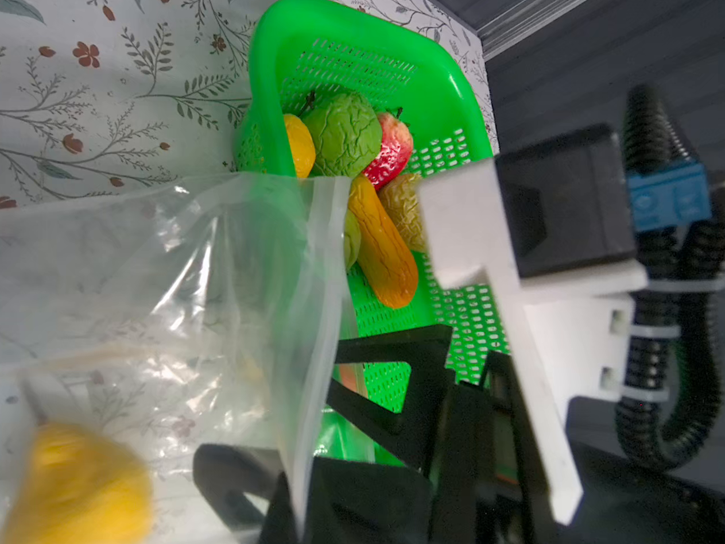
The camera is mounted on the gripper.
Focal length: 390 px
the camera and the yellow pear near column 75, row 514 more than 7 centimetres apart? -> yep
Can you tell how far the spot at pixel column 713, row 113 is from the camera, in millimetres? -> 573 millimetres
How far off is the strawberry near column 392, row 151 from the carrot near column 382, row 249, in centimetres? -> 8.9 centimetres
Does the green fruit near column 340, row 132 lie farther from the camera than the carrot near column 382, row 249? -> nope
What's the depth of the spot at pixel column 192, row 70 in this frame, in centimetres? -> 28.1 centimetres
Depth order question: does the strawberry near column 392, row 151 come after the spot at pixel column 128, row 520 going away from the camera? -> yep
